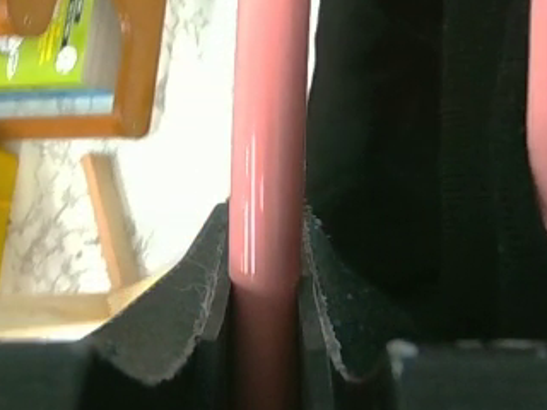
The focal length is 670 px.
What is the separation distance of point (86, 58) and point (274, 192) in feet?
1.577

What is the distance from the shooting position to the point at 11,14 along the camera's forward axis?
1.424 feet

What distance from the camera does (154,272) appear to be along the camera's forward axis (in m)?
0.551

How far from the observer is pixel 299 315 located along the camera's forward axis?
92 millimetres

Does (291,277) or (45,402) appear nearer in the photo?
(45,402)

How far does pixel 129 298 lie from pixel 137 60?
205 millimetres

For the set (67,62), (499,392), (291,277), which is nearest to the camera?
(499,392)

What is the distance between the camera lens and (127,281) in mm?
552

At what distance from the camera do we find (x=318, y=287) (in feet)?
0.325

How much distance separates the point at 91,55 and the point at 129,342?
1.647 feet

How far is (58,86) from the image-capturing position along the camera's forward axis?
550mm

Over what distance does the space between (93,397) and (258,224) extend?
2.37 inches

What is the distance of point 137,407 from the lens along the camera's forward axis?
4.7cm

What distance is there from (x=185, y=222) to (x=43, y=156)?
0.173 meters

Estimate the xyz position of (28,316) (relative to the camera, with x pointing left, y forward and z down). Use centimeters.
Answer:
(13.7, 38.1, 6.2)

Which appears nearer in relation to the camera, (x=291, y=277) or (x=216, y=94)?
(x=291, y=277)

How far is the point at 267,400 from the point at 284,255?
2.1cm

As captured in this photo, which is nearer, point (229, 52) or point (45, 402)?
point (45, 402)

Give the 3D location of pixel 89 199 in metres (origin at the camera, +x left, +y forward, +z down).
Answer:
(0.163, 0.596, -0.006)

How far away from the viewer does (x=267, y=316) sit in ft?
0.330

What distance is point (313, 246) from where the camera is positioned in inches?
4.64

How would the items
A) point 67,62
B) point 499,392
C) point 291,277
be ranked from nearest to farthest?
point 499,392
point 291,277
point 67,62

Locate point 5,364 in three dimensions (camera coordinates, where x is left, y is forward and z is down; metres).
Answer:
(0.014, 0.035, 0.008)
